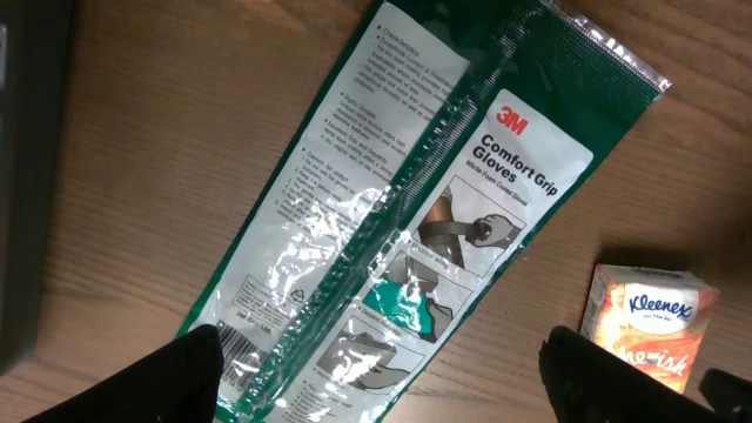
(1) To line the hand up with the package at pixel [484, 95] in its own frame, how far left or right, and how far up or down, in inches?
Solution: 2.0 inches to the right, then 1.7 inches up
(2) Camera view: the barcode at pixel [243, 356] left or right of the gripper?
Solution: left
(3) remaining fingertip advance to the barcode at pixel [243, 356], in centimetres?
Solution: approximately 9.3 centimetres
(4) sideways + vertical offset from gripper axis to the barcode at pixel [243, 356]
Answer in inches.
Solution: 3.1 inches to the left, then 4.1 inches down
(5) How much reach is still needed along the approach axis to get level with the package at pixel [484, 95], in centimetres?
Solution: approximately 11.4 centimetres
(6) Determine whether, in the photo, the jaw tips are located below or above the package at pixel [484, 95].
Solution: below
